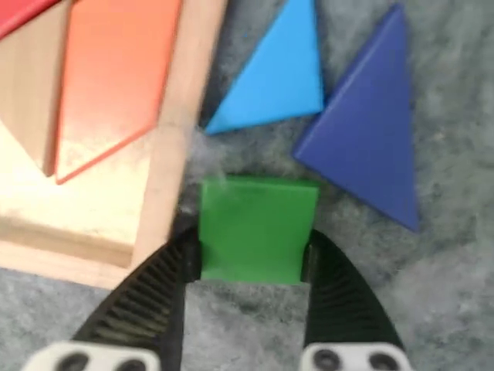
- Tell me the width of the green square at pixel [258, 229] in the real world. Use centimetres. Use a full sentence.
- The breadth of the green square at pixel [258, 229] is about 3.5 cm.
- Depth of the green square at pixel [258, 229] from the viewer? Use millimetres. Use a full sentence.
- In this image, the depth of the green square at pixel [258, 229] is roughly 110 mm.
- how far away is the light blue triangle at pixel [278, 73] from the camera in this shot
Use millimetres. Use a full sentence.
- Measured from the camera, the light blue triangle at pixel [278, 73] is 93 mm away.
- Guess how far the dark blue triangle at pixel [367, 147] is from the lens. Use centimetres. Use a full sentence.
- The estimated depth of the dark blue triangle at pixel [367, 147] from the camera is 10.0 cm.
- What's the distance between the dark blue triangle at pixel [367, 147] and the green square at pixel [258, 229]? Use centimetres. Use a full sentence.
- In the real scene, the dark blue triangle at pixel [367, 147] and the green square at pixel [258, 229] are separated by 4.0 cm, point to point.
